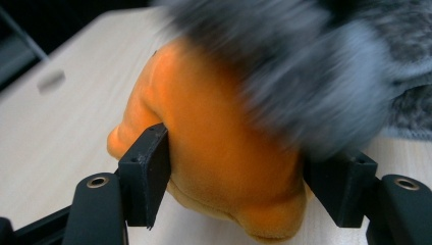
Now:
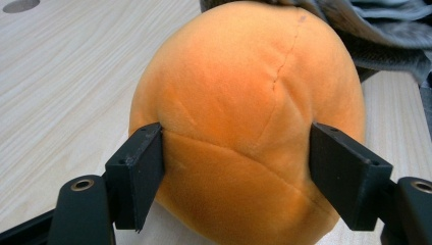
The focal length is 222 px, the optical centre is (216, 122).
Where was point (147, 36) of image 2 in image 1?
hidden
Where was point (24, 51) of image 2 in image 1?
[54, 128]
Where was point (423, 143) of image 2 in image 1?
out of view
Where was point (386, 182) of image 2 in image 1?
on the gripper
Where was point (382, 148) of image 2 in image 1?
hidden
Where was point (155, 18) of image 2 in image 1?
hidden
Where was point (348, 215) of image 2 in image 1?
on the gripper
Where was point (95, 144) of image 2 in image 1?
hidden
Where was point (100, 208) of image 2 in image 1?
on the gripper
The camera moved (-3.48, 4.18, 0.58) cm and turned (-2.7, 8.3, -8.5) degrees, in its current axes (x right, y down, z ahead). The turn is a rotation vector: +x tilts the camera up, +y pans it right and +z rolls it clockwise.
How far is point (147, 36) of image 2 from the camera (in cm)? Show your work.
Match in image 1: hidden, so can't triangulate
Estimated depth ≈ 26.6 cm
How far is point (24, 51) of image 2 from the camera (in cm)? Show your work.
Match in image 1: (54, 128)
Lens distortion: small
Without the rotation = (54, 128) rotated by (2.7, -8.3, 8.5) degrees = (0, 88)
Disparity in y = 88 − 51 = 37 px
Pixels from centre = 88 − 122 = -34 px
Depth = (focal length × move down − pixels from centre × move ahead) ÷ disparity = (222 × 4.18 − (-34) × 0.58) ÷ 37 = (927.96 − (-19.72)) ÷ 37 = 947.68 ÷ 37 = 25.6 cm
